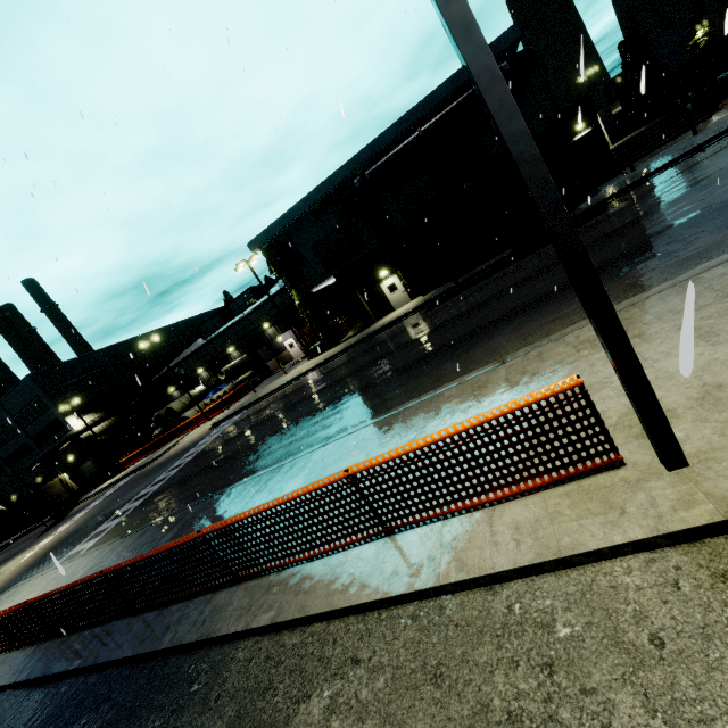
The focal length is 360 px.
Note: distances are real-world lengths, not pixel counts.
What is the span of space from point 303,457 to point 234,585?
13.2ft

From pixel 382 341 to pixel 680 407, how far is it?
17.2 meters

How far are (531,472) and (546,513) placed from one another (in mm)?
709

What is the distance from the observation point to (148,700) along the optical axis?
5031mm

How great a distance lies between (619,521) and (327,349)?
94.4ft

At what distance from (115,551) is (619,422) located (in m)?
15.3

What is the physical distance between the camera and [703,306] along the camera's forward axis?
5.52 m

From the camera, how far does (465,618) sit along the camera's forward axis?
348 centimetres

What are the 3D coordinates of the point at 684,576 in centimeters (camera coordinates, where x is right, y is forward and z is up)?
(246, 279, -163)

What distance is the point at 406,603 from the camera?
13.2ft

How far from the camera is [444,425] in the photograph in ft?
22.6

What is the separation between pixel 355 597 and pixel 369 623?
33 centimetres

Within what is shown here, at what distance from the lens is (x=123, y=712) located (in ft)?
16.7

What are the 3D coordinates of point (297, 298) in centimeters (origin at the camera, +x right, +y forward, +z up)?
(-549, 3003, 540)

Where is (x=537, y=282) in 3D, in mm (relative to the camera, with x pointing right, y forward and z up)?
(6285, 13188, 2947)

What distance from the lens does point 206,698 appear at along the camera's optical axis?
445 cm

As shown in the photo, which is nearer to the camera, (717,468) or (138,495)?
(717,468)

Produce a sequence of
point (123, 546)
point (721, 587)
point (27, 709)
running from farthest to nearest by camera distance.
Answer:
point (123, 546)
point (27, 709)
point (721, 587)

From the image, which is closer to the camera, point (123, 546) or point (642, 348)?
point (642, 348)

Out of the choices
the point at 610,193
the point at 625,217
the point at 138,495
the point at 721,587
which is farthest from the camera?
the point at 138,495

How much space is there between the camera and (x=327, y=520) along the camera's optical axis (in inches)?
203

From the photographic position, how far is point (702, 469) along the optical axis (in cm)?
329

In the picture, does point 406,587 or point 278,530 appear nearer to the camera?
point 406,587
